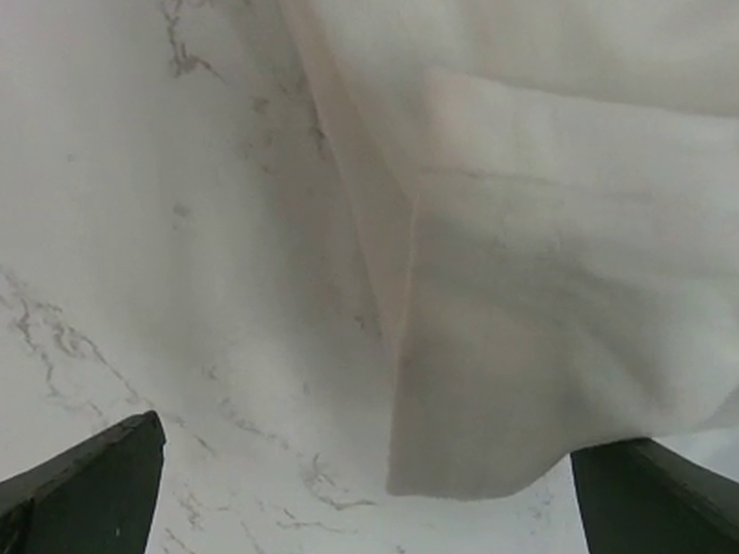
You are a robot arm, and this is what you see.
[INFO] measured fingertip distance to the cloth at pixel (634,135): 76mm
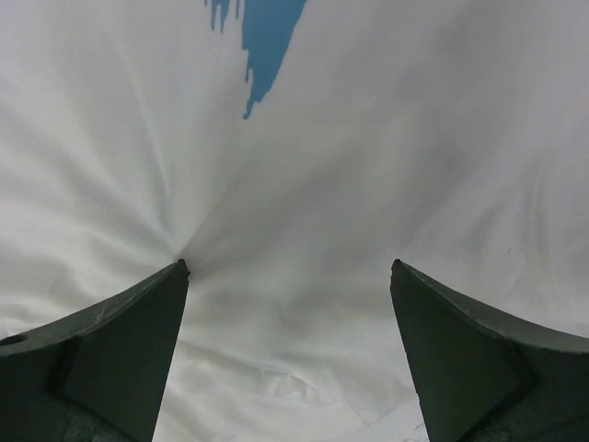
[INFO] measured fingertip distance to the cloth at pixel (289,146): 52mm
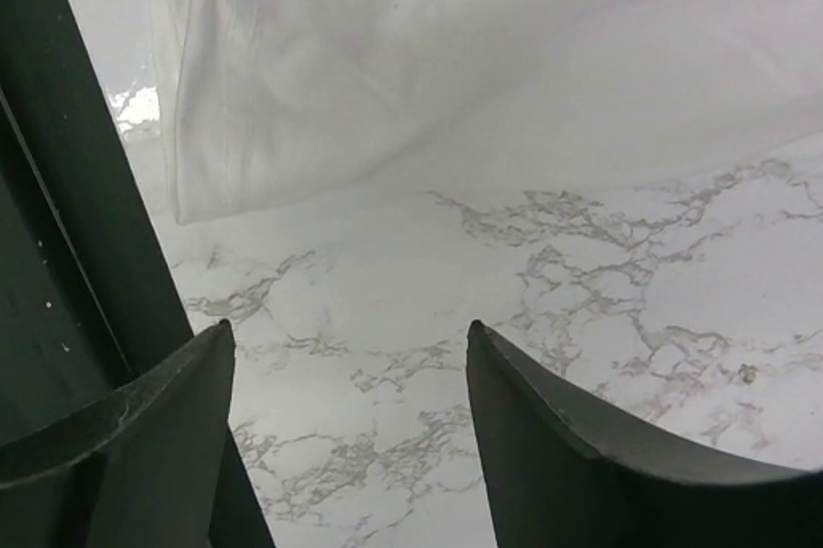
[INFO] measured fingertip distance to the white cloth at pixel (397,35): 100mm
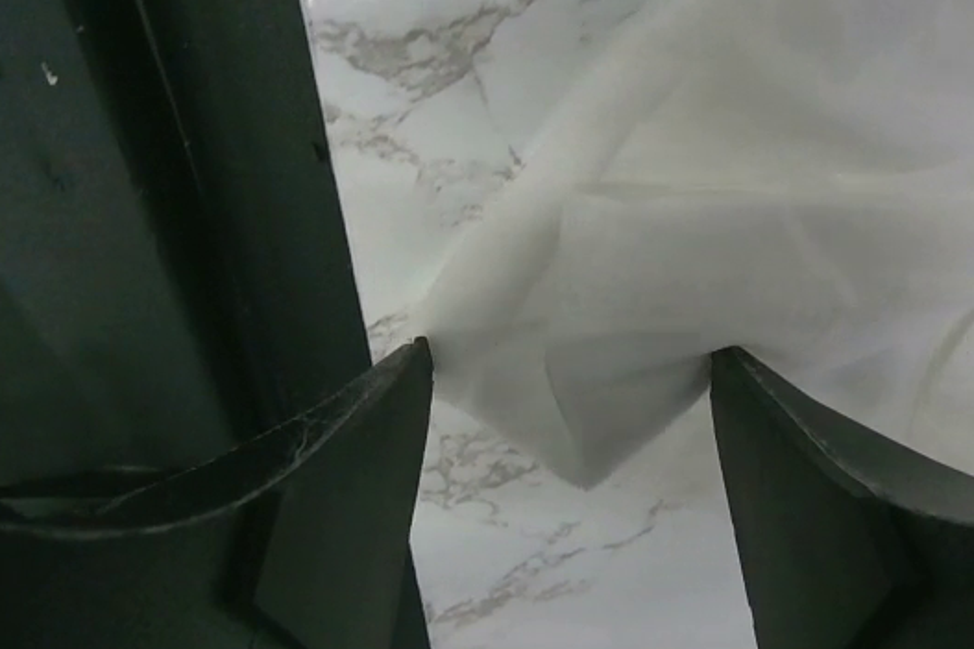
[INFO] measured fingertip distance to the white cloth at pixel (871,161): 72mm
